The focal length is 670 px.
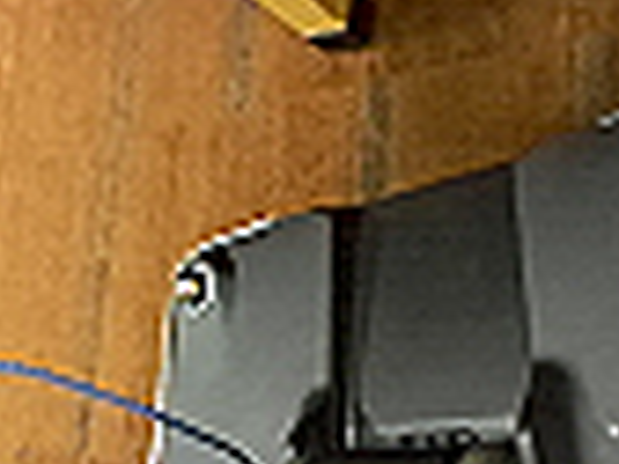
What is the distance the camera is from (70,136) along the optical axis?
152.2 centimetres

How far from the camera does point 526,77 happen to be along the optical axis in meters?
0.845

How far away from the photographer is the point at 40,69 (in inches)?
66.05

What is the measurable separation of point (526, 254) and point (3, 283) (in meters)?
1.352

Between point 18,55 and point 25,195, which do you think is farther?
point 18,55

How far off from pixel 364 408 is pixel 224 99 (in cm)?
76.2

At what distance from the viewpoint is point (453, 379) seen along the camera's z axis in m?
0.548

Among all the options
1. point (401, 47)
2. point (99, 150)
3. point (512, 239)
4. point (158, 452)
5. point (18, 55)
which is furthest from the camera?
point (18, 55)

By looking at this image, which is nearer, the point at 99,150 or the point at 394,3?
the point at 394,3

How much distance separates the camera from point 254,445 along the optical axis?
629 millimetres

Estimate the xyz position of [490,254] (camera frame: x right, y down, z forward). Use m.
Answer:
(0.158, 0.019, 0.567)

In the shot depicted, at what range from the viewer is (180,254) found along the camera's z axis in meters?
1.197

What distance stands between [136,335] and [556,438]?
36.48 inches

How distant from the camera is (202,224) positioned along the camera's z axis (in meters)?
1.177

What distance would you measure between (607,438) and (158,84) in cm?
113.9

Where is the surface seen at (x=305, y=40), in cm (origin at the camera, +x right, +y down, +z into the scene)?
(-0.3, -31.6, 111.5)

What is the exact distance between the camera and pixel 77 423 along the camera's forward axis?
50.04 inches

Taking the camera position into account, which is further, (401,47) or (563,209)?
(401,47)

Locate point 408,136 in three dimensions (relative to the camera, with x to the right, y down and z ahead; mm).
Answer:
(143, -136, 941)

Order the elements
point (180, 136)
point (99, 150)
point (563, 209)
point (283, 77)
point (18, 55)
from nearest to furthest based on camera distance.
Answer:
point (563, 209), point (283, 77), point (180, 136), point (99, 150), point (18, 55)

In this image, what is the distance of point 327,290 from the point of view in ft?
2.053

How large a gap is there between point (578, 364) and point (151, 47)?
1.175m

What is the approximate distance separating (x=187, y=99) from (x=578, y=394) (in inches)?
39.55
